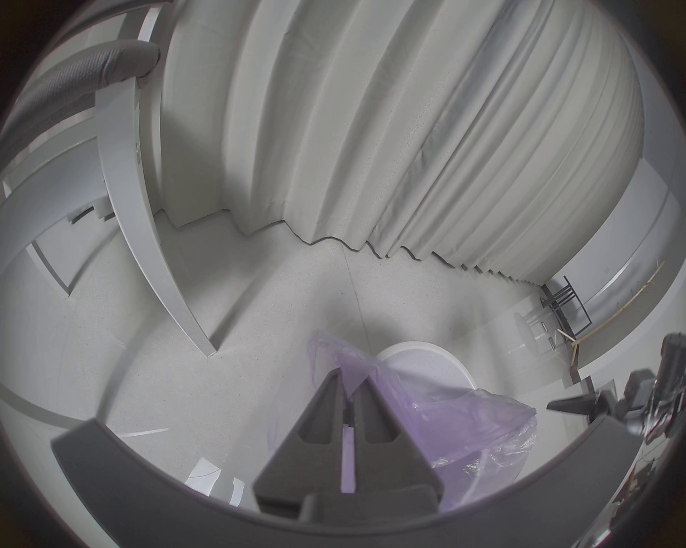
What distance is the surface at [473, 280] from the camera at (centimetres)? Number only.
96.9
Which one is closer to the lens, the surface at [453, 267] or the surface at [363, 267], in this image?
surface at [363, 267]
Tell me the distance between the camera and the surface at [333, 186]. Give it in centimetres. Number only.
47.3
Which is closer to where the photo was taken from, the surface at [197, 406] or the surface at [417, 252]?
surface at [197, 406]
What's the depth of the surface at [372, 237] in this frame (centimetres)? Number only.
69.4
What's the length of the vector from the surface at [372, 237] to the surface at [363, 267] (centimetres)? Number only.
12.4
